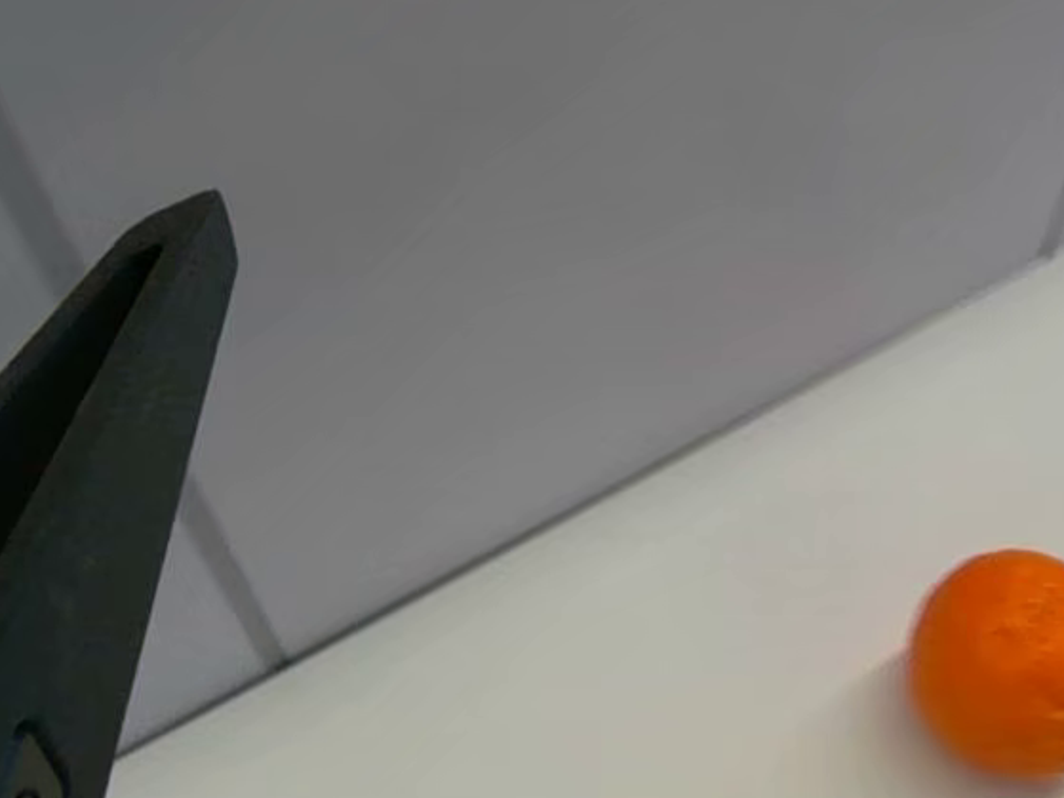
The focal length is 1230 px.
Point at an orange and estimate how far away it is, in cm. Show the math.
Pixel: (1021, 665)
Endpoints: (993, 772), (1047, 554)
Size in pixels = sqrt((1047 - 993)^2 + (772 - 554)^2) = 225 px
True size: about 7.6 cm
Distance = focal length * true size / size in pixels = 1230 * 7.6 / 225 = 41.5 cm
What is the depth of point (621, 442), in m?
0.512
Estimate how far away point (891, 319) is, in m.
0.569
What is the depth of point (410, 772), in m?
0.455
